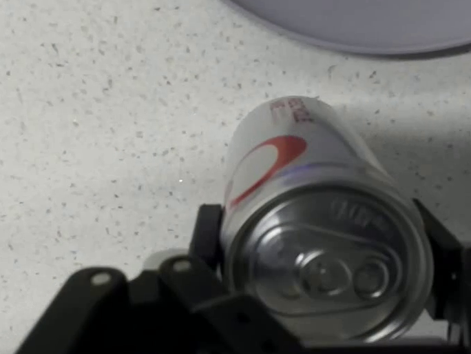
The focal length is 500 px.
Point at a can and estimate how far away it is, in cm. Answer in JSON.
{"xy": [323, 234], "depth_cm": 13.7}
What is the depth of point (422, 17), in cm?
22.7
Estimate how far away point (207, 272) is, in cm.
11.8
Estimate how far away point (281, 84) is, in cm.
25.5
